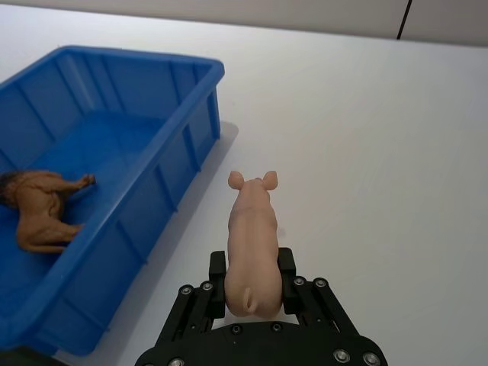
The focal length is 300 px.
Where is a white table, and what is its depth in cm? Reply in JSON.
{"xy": [381, 136], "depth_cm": 28.8}
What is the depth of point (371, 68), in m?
0.379
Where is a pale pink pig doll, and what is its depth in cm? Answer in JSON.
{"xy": [252, 221], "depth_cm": 16.1}
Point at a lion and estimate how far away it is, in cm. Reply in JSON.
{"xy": [43, 208], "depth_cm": 21.1}
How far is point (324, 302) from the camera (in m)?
0.131
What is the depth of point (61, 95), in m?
0.300
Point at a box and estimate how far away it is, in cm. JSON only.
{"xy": [152, 58], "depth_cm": 27.3}
